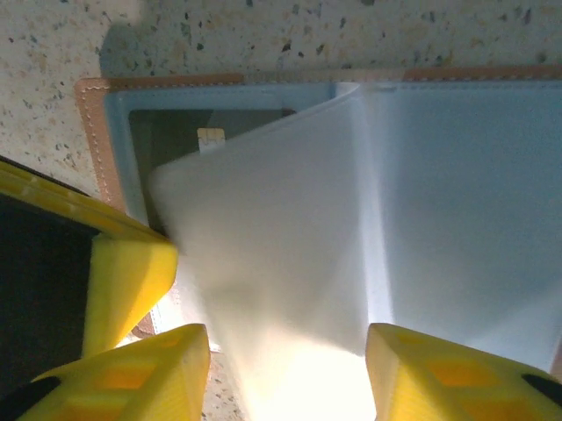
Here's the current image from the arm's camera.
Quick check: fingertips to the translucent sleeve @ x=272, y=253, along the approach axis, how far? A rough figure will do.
1 inch
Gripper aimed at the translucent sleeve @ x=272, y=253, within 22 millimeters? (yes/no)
yes
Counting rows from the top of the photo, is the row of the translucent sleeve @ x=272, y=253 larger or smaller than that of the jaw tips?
smaller
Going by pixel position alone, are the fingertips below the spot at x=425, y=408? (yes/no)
no
